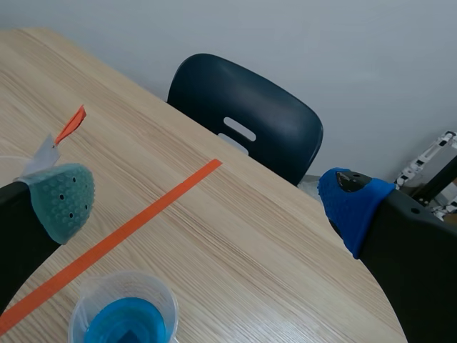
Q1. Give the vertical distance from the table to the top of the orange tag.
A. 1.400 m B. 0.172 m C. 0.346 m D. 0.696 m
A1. B

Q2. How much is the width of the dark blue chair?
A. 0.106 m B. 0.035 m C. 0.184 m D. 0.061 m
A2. C

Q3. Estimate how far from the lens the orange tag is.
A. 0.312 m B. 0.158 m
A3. A

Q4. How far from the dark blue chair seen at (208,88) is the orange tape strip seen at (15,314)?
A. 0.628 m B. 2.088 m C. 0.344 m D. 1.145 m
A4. A

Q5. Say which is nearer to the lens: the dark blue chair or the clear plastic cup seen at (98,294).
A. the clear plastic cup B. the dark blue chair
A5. A

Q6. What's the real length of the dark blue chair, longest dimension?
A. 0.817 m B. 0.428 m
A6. B

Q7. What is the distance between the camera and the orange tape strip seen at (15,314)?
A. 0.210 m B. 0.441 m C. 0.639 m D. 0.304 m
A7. D

